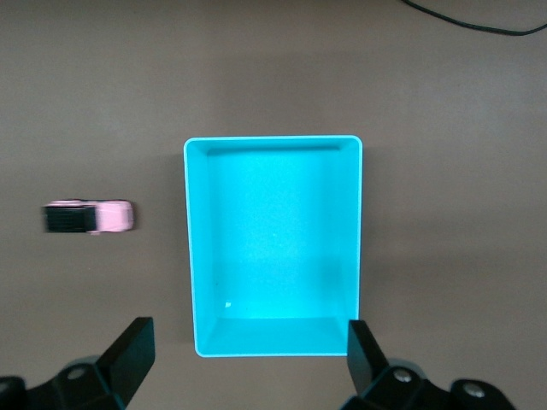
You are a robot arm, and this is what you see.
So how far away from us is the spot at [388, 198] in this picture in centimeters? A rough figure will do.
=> Around 54cm
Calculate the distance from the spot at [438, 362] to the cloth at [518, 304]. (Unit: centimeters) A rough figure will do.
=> No cloth visible
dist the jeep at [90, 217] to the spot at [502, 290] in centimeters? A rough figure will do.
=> Around 69cm
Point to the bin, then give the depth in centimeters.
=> [273, 141], 46cm
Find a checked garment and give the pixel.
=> No checked garment in view
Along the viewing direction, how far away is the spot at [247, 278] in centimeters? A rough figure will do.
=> Around 56cm
